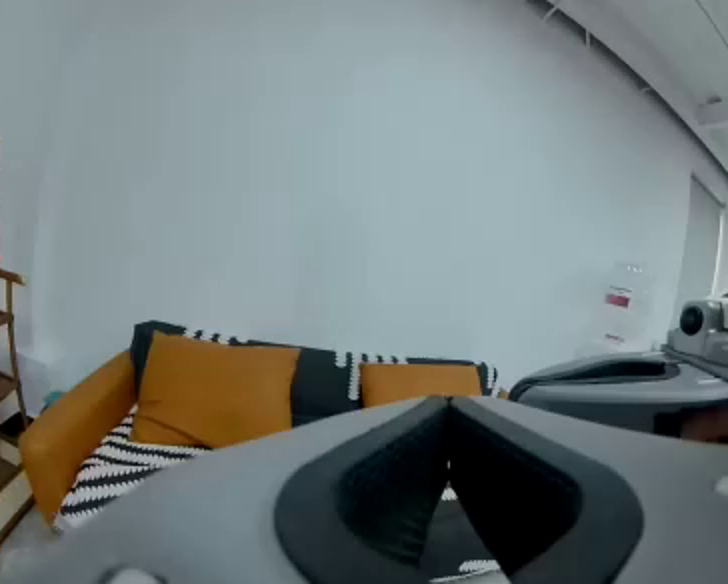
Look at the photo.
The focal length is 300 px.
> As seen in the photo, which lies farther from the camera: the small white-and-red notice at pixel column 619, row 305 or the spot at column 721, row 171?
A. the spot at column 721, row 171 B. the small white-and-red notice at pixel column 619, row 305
A
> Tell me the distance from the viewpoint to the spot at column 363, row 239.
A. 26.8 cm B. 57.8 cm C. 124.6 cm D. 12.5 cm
C
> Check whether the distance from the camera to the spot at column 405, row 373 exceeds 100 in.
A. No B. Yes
A
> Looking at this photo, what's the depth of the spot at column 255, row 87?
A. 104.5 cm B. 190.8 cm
A
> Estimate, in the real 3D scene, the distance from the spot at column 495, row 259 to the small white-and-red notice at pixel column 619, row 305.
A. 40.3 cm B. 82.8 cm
B
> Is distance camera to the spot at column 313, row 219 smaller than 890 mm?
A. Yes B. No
B
